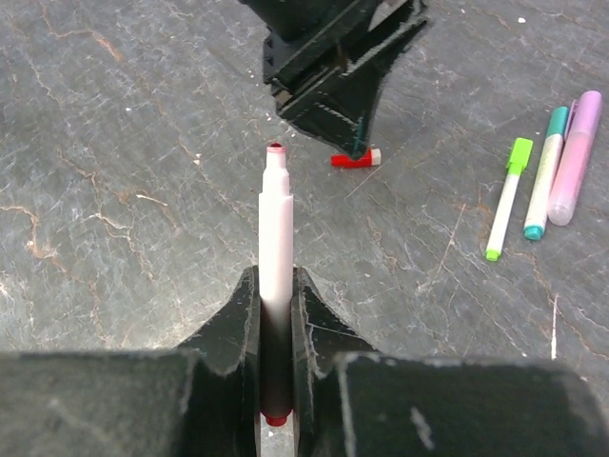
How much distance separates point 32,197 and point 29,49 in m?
0.222

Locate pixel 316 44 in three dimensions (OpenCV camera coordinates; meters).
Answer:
(0.006, -0.100, 0.224)

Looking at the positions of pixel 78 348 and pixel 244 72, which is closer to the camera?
pixel 78 348

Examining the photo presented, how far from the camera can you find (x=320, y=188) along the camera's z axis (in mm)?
348

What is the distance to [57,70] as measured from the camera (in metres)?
0.453

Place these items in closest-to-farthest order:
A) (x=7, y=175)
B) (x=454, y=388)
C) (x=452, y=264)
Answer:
1. (x=454, y=388)
2. (x=452, y=264)
3. (x=7, y=175)

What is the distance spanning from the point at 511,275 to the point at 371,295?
0.328 feet

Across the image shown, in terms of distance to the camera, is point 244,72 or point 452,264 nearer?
point 452,264

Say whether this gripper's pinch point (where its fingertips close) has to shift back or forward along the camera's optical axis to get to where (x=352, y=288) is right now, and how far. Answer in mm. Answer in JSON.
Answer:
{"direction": "forward", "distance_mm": 158}

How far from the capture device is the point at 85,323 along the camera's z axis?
1.037ft

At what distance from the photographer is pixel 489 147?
348 millimetres

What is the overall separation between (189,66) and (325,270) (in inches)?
10.74

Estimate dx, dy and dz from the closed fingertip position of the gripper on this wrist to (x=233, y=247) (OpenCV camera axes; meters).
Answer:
(-0.049, -0.002, 0.183)

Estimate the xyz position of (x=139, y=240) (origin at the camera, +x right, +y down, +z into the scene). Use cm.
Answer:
(-14.1, 1.0, 34.4)

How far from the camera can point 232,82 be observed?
413 mm

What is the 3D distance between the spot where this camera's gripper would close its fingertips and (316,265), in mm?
170

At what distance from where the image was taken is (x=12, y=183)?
1.273 feet

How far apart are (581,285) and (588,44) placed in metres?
0.236

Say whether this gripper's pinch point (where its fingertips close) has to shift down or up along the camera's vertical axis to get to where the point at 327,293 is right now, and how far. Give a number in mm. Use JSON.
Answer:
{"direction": "down", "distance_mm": 31}

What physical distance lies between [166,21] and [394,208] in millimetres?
349

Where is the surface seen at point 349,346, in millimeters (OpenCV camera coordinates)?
(9, 23, 80)

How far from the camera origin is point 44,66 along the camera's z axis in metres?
0.460

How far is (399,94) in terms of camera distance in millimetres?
383

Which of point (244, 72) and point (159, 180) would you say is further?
point (244, 72)

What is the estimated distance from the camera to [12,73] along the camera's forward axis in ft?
1.512

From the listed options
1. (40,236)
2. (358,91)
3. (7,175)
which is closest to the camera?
(358,91)

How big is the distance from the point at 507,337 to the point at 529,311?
0.081ft
